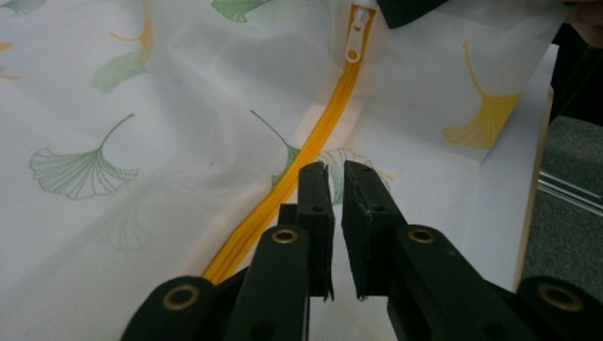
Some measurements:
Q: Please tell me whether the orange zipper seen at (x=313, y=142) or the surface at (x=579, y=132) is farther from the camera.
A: surface at (x=579, y=132)
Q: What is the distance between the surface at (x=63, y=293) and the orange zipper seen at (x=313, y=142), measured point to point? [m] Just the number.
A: 0.133
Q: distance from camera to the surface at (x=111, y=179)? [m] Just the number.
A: 0.156
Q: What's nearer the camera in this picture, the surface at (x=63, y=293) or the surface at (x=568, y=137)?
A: surface at (x=63, y=293)
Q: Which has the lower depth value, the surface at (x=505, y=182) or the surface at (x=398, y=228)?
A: surface at (x=398, y=228)
